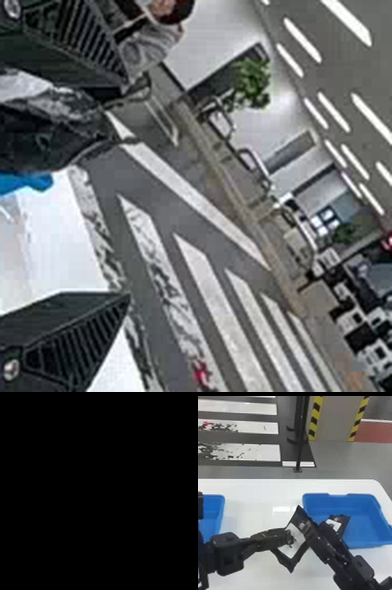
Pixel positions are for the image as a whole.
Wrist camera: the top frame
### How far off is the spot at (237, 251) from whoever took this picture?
The depth is 6.008 meters.

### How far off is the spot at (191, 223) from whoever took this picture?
The depth is 4.903 meters.

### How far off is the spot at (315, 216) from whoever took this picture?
The depth is 7.677 meters.

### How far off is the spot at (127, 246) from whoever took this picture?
The depth is 3.173 meters.

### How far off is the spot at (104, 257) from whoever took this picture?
The depth is 2.803 meters.

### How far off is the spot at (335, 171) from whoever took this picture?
The depth is 7.693 meters.

